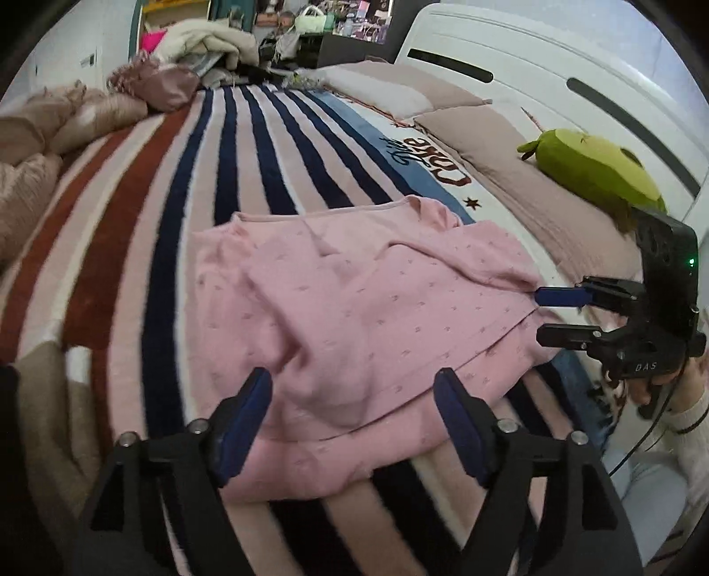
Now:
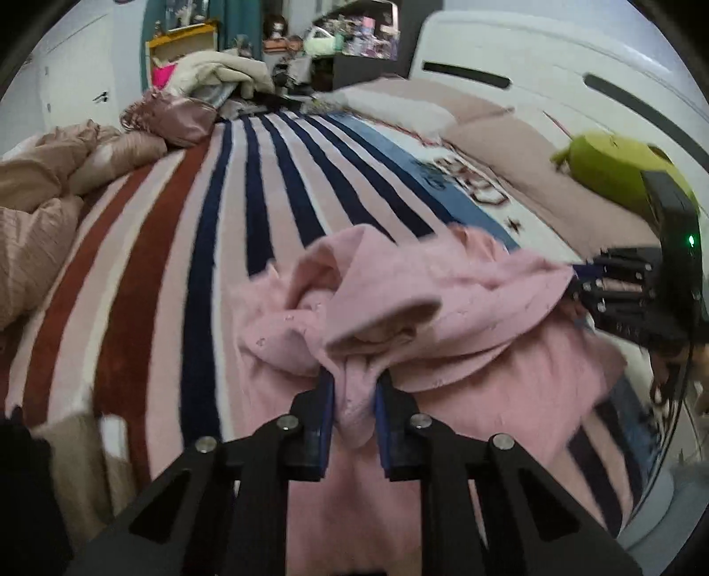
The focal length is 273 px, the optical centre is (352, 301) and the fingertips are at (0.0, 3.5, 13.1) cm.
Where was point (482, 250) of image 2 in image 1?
[433, 218]
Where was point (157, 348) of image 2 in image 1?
[124, 287]
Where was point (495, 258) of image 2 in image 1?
[447, 228]
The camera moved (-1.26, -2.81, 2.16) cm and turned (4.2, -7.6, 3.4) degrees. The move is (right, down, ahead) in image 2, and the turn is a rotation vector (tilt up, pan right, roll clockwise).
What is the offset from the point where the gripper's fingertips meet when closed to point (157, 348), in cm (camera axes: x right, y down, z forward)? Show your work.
Match in image 1: (124, 287)
Lens distortion: too large to triangulate
Estimated depth ≈ 19.3 cm
Right of the camera ≈ -17.3 cm
Down from the camera ≈ 4.2 cm
From the fingertips = (right, down, depth) - fingertips = (-17.3, 4.2, 19.3) - (0.0, 3.5, 13.1) = (-17.3, 0.7, 6.2) cm
Between the fingers? no
